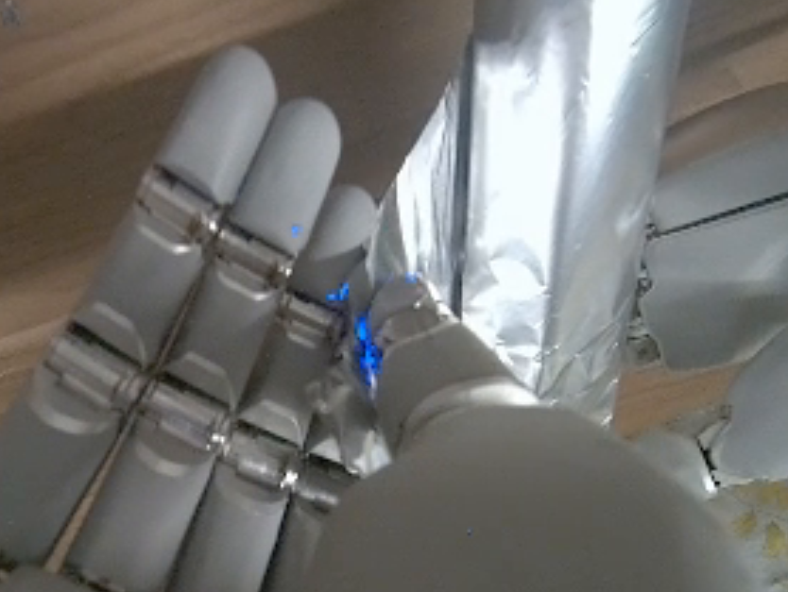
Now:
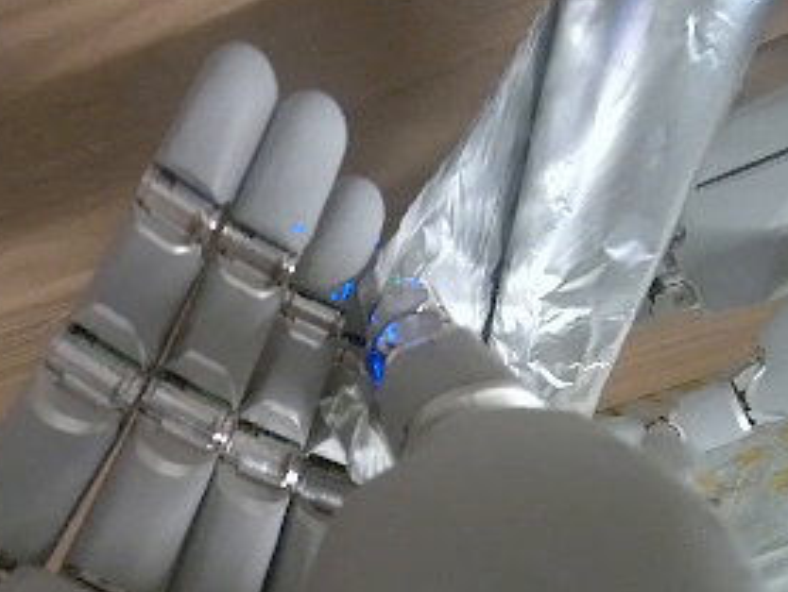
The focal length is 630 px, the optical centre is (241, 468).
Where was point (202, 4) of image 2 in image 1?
[126, 61]
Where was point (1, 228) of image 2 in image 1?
out of view
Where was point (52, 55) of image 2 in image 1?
out of view
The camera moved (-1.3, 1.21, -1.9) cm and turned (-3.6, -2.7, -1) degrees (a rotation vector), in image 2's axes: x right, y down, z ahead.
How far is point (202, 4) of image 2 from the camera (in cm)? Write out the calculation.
Same point in image 1: (126, 61)
Lens distortion: small, but non-square pixels can throw off triangulation
Depth by eye ~ 23.2 cm
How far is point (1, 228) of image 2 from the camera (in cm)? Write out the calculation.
Same point in image 1: out of view, so can't triangulate
Depth by eye ~ 28.7 cm
